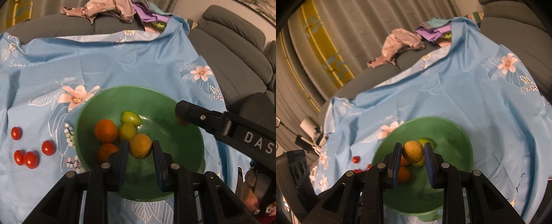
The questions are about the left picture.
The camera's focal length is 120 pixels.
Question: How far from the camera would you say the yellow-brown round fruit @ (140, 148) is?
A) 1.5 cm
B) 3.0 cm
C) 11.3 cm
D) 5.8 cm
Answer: C)

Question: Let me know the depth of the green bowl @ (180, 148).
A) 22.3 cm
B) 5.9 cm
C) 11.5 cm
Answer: A)

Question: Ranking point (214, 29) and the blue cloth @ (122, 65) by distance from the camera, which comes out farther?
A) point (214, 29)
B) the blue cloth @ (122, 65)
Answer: A)

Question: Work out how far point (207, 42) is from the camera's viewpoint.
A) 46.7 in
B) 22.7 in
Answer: B)

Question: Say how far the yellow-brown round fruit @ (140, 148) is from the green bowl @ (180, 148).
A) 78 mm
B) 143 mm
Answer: B)

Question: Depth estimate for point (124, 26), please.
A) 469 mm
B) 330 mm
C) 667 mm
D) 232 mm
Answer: A)

